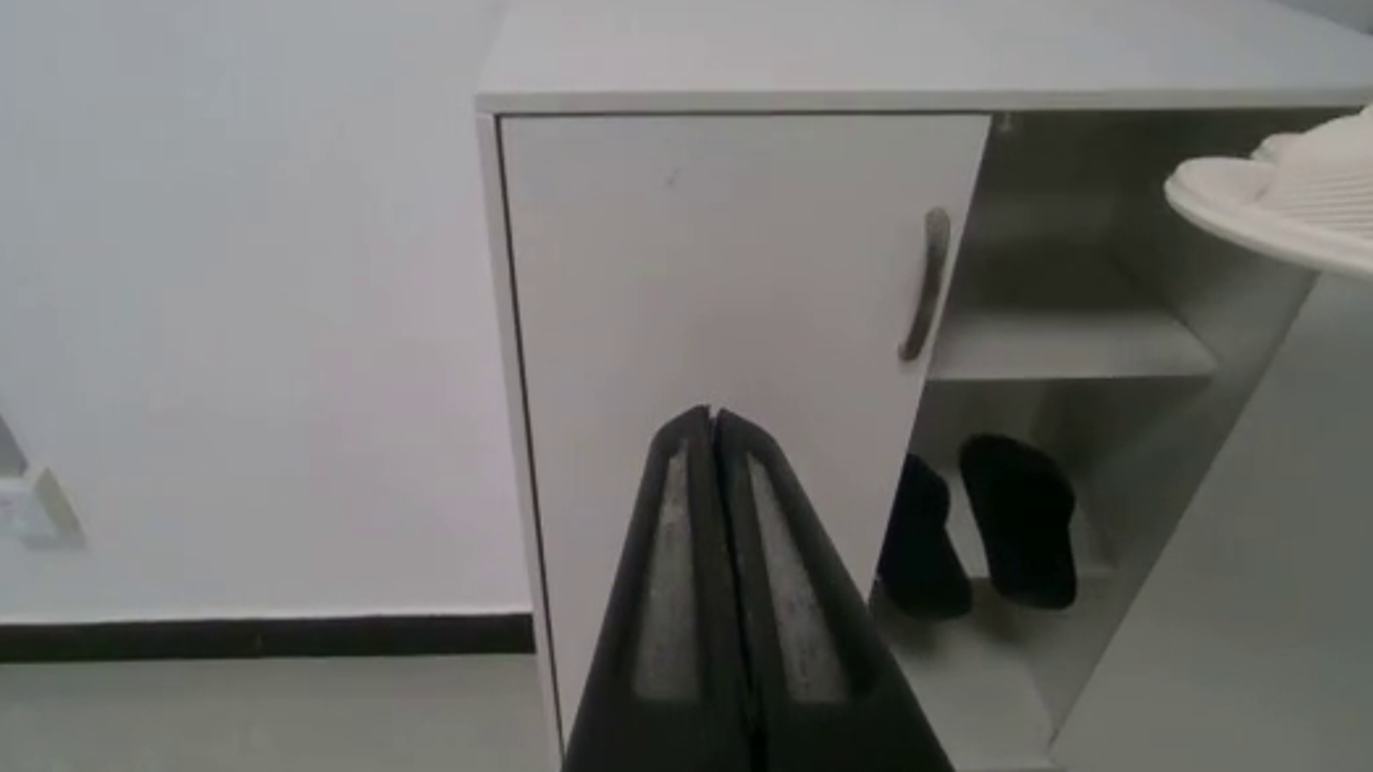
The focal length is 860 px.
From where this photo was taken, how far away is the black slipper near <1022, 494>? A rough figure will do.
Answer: The depth is 0.75 m.
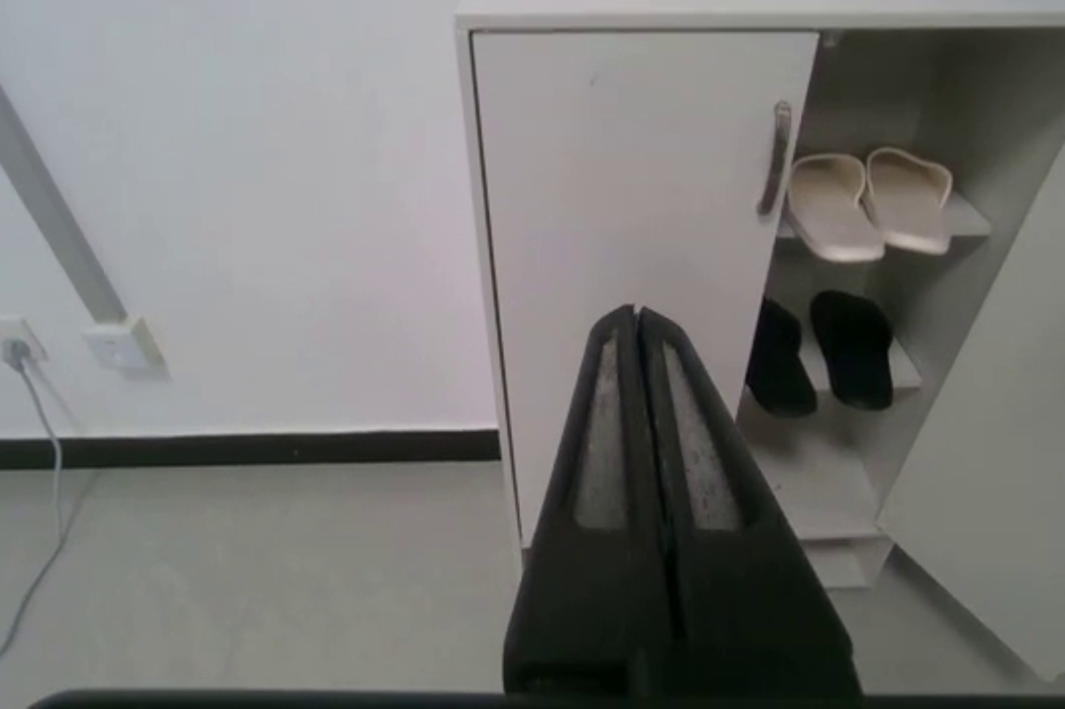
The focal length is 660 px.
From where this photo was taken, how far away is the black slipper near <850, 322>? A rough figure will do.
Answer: The depth is 0.79 m.
